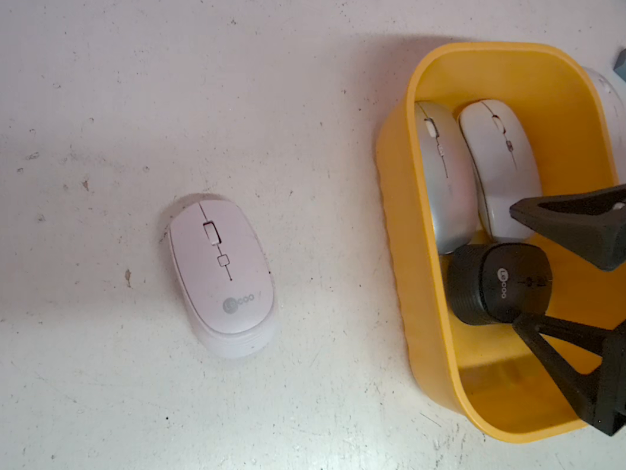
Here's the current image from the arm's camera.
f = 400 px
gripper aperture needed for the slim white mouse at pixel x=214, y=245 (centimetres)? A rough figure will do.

Somewhere near 6 cm.

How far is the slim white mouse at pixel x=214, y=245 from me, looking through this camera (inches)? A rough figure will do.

The slim white mouse at pixel x=214, y=245 sits about 10 in away.

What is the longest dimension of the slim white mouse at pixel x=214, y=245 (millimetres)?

99 mm.

